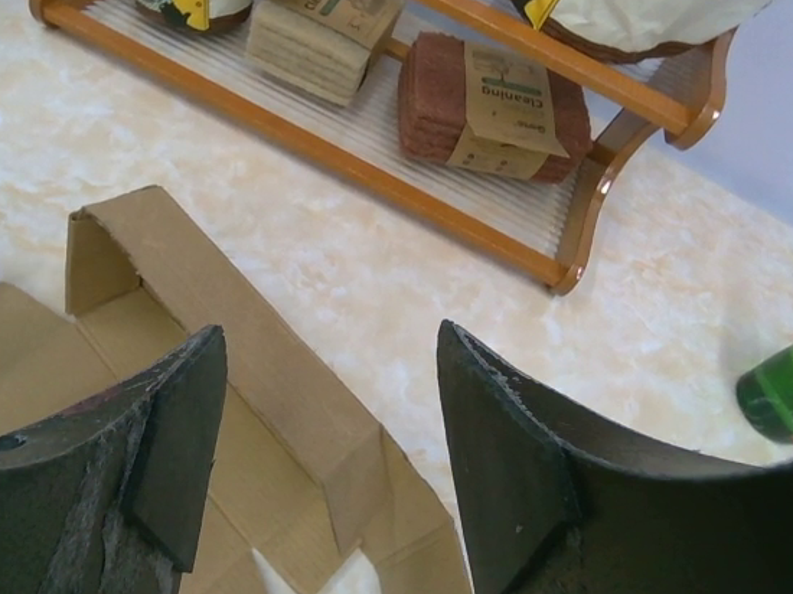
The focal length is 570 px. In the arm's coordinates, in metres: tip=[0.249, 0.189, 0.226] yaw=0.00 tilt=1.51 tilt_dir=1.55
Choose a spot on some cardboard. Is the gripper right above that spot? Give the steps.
Cardboard: pixel (316, 470)
Going straight down, the gripper lands at: (250, 514)
Error right in the image ≈ 0.018 m
Error up in the image ≈ -0.002 m
Image right, in the arm's axes = (cos(yaw), sin(yaw)) = (cos(0.00), sin(0.00)) = (1.000, 0.000)
Image up, in the arm's axes = (-sin(yaw), cos(yaw)) = (0.000, 1.000)
Move = error right × image right + error up × image up = 0.018 × (1.000, 0.000) + (-0.002) × (0.000, 1.000) = (0.018, -0.002) m
New position = tip + move = (0.249, 0.189) + (0.018, -0.002) = (0.267, 0.187) m
Distance to move = √(0.018² + (-0.002)²) = 0.018 m
Lined up (within 0.02 m)? 0.018 < 0.02, so yes
